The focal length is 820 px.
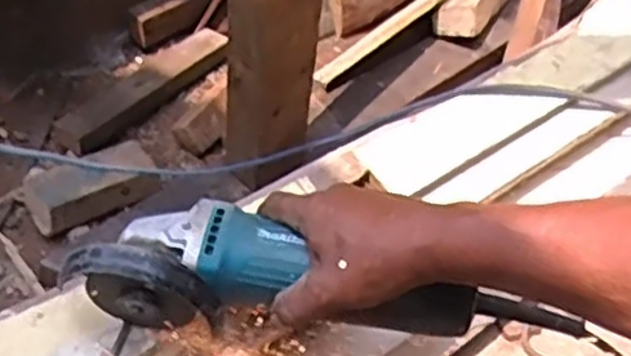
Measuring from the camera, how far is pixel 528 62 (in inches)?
33.14

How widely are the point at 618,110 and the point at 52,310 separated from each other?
1.927ft

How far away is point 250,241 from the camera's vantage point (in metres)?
0.547

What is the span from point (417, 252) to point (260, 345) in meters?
0.173

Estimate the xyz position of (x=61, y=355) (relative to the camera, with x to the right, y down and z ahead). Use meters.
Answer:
(-0.176, 0.123, 0.558)

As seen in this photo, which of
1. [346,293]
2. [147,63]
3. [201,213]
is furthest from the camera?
[147,63]

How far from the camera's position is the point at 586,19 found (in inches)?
34.69

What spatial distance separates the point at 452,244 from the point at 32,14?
25.23 inches

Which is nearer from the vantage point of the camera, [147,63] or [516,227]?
[516,227]

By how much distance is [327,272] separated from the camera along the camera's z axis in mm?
506

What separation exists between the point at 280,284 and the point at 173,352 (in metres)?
0.108

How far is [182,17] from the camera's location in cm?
101.7

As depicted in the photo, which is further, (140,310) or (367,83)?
(367,83)

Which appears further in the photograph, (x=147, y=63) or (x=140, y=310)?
(x=147, y=63)

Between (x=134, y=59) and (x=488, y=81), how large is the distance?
1.475 ft

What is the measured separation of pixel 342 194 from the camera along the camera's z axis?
53.5 centimetres

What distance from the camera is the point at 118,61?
101.5 cm

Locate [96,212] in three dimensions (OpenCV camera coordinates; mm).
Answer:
(-221, 34, 815)

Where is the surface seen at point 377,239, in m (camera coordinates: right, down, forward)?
(0.037, 0.037, 0.494)

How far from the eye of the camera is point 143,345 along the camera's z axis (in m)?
0.580

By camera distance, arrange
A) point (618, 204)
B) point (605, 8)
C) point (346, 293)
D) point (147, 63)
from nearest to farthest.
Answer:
point (618, 204) < point (346, 293) < point (605, 8) < point (147, 63)

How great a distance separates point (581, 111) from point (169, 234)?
1.554 feet

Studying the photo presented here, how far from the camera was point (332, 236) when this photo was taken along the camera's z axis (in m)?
0.514
